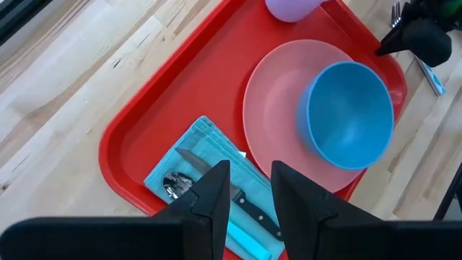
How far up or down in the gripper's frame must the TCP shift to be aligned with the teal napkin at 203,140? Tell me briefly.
Move 6.8 cm down.
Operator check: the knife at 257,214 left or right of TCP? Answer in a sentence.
Compared with the jaws, the knife at 257,214 is off to the right.
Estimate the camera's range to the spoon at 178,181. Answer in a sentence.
Measured from the camera, the spoon at 178,181 is 31.6 cm away.
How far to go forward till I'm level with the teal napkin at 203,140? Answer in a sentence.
Moving straight along its axis, the tool tip reaches the level of the teal napkin at 203,140 after 21.0 cm.
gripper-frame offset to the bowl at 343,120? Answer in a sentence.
The gripper should go 17.5 cm right, 5.9 cm down and 27.8 cm forward.
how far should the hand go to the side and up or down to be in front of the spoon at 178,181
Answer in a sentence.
Lining the jaws up with the spoon at 178,181 requires a translation of 8.4 cm left and 11.5 cm down.
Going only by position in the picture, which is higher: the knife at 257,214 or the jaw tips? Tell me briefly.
The jaw tips are higher in the picture.
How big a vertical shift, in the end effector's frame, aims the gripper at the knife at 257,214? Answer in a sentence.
Aligning the fingers with the knife at 257,214, as seen in the wrist camera, takes a vertical move of 17.4 cm down.
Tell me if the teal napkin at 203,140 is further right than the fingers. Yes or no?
no
